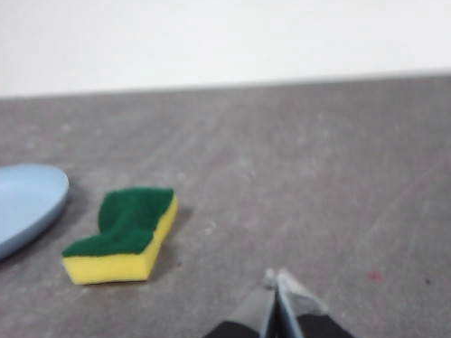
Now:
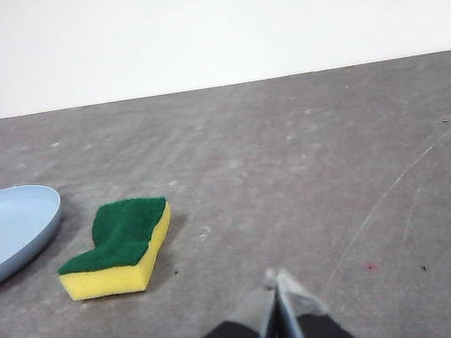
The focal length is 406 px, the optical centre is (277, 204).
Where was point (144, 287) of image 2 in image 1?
[145, 277]
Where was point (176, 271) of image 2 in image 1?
[179, 263]
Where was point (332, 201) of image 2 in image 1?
[339, 208]
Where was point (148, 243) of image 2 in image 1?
[153, 233]
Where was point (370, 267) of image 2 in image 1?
[373, 276]
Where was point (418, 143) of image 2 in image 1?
[428, 157]
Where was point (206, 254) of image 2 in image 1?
[210, 249]
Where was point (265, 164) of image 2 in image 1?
[274, 165]
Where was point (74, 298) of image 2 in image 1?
[75, 282]
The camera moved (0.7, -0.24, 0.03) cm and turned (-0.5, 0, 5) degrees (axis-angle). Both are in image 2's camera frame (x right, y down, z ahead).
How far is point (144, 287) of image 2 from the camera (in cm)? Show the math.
Match in image 1: (145, 277)
Lens distortion: small
Corrected for the turn = (145, 277) rotated by (0.5, 0, -5) degrees = (152, 285)
Shift in x = 152 - 144 = 8 px, too small to triangulate
Depth ~ 32.5 cm
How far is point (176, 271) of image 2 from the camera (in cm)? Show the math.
Match in image 1: (179, 263)
Lens distortion: small
Corrected for the turn = (179, 263) rotated by (0.5, 0, -5) degrees = (184, 268)
Shift in x = 184 - 176 = 8 px, too small to triangulate
Depth ~ 34.3 cm
